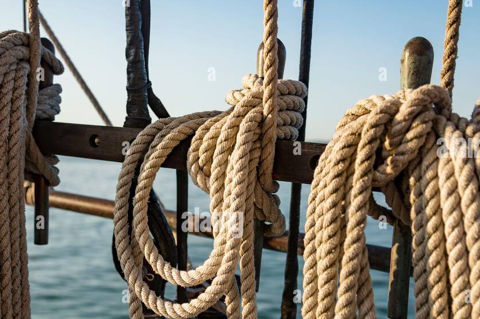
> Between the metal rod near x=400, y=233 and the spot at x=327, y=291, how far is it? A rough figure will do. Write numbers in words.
sixteen centimetres
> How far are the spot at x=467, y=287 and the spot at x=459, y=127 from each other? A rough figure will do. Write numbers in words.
twenty centimetres
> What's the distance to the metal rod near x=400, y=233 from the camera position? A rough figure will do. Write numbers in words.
one hundred twenty-eight centimetres
